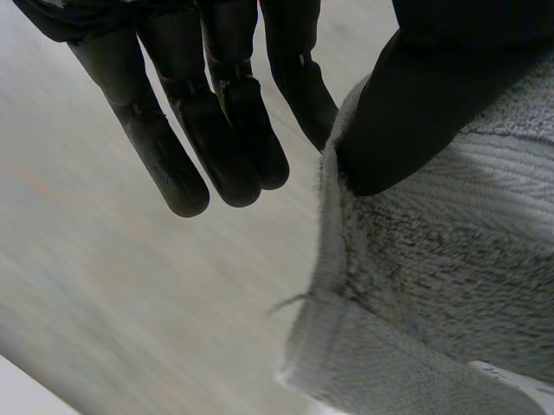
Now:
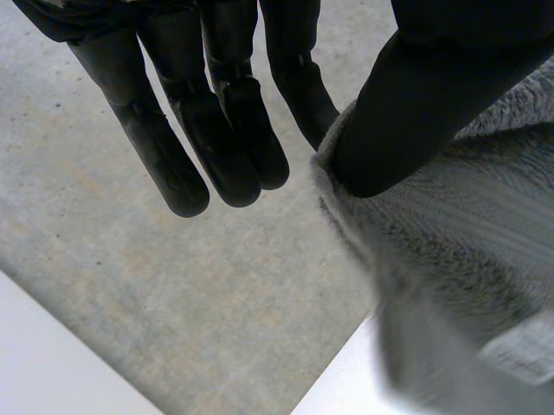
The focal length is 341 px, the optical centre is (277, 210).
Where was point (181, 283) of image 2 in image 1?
[159, 300]
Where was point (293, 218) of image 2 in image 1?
[291, 216]
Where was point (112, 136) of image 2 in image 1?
[68, 125]
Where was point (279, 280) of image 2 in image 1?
[277, 291]
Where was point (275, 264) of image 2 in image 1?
[272, 273]
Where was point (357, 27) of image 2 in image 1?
out of view
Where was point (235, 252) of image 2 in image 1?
[223, 260]
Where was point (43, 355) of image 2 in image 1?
out of view
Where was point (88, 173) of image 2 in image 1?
[39, 171]
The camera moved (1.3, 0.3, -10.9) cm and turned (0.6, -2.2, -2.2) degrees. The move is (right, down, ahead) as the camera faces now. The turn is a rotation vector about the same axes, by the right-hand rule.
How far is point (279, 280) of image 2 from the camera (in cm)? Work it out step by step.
Same point in image 1: (277, 291)
Lens distortion: small
Corrected for the turn = (277, 291) rotated by (-0.6, 2.2, 2.2) degrees = (287, 295)
Parallax in y = 295 - 280 = 15 px
Pixels from centre = 295 - 210 = 85 px
Depth = (focal length * move down - pixels from centre * move ahead) / parallax = (341 * 0.3 - 85 * (-10.9)) / 15 = (102.3 - (-926.5)) / 15 = 1028.8 / 15 = 68.6 cm
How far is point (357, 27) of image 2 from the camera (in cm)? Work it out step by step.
Same point in image 1: out of view, so can't triangulate
Depth ≈ 75.2 cm
